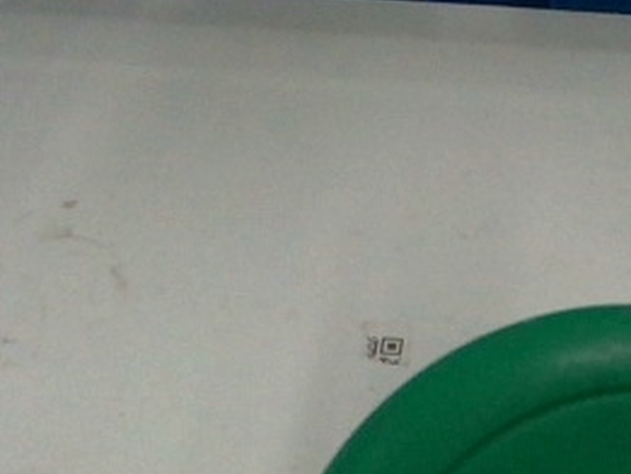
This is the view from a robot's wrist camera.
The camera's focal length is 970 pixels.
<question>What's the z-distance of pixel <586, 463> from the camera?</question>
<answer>0.065 m.</answer>
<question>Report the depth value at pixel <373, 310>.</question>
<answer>0.375 m.</answer>
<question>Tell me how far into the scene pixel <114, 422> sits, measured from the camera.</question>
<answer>0.350 m.</answer>
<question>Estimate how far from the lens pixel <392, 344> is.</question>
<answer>0.361 m.</answer>
